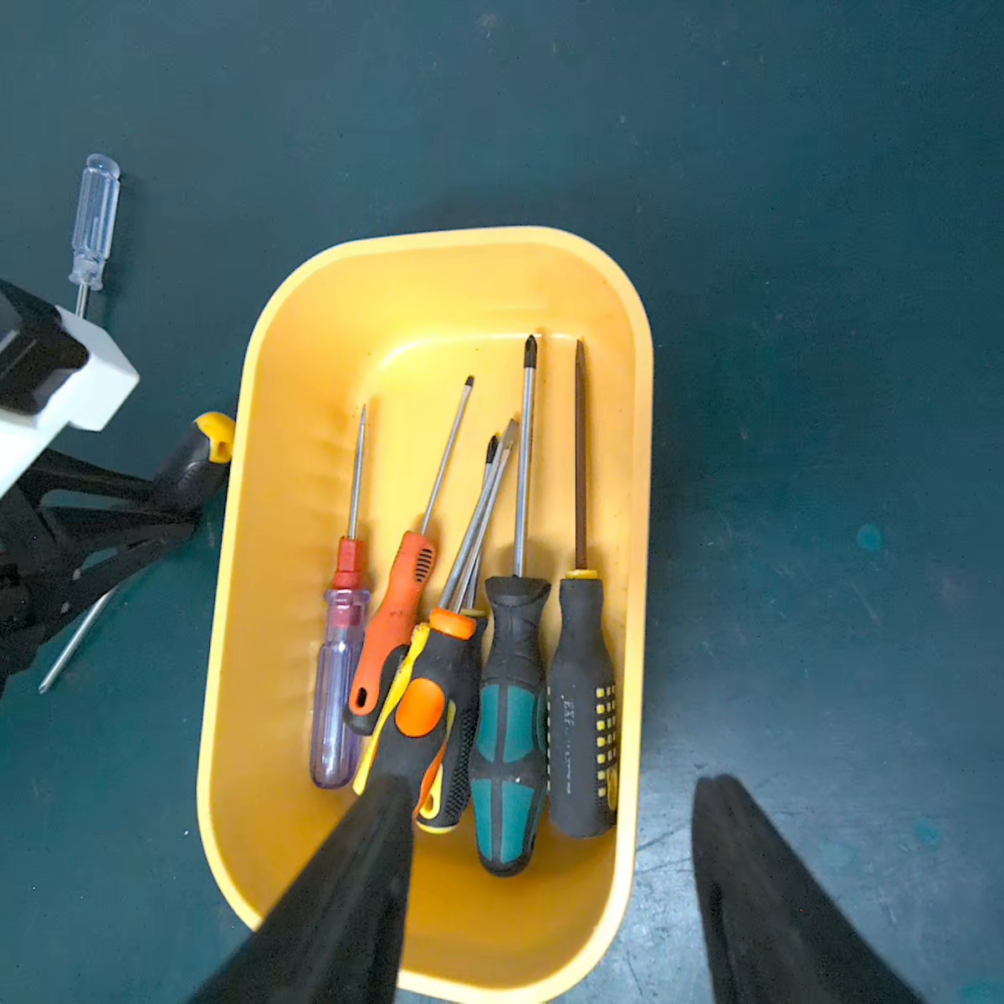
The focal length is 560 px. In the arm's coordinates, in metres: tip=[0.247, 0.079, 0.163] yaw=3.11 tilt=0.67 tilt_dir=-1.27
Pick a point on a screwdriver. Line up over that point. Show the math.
Screwdriver: pixel (581, 688)
Going straight down, the gripper lands at: (613, 711)
Gap right in the picture ~ -0.017 m
Gap up in the picture ~ 0.000 m
Picture right, in the arm's axes = (cos(yaw), sin(yaw)) = (cos(3.11), sin(3.11)) = (-1.000, 0.032)
Picture up, in the arm's axes = (-sin(yaw), cos(yaw)) = (-0.032, -1.000)
Move = gap right * picture right + gap up * picture up = -0.017 * (-1.000, 0.032) + 0.000 * (-0.032, -1.000) = (0.017, -0.001) m
New position = tip + move = (0.247, 0.079) + (0.017, -0.001) = (0.264, 0.078) m
Distance to move = sqrt(0.017**2 + (-0.001)**2) = 0.017 m
Lined up to begin with (within 0.02 m)? 0.017 < 0.02, so yes
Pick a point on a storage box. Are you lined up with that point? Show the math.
Storage box: pixel (397, 315)
Going straight down, the gripper lands at: (613, 711)
Gap right in the picture ~ -0.105 m
Gap up in the picture ~ 0.158 m
Picture right, in the arm's axes = (cos(yaw), sin(yaw)) = (cos(3.11), sin(3.11)) = (-1.000, 0.032)
Picture up, in the arm's axes = (-sin(yaw), cos(yaw)) = (-0.032, -1.000)
Move = gap right * picture right + gap up * picture up = -0.105 * (-1.000, 0.032) + 0.158 * (-0.032, -1.000) = (0.100, -0.161) m
New position = tip + move = (0.247, 0.079) + (0.100, -0.161) = (0.347, -0.082) m
Distance to move = sqrt(0.100**2 + (-0.161)**2) = 0.190 m
Lined up (within 0.02 m)? 0.190 >= 0.02, so no
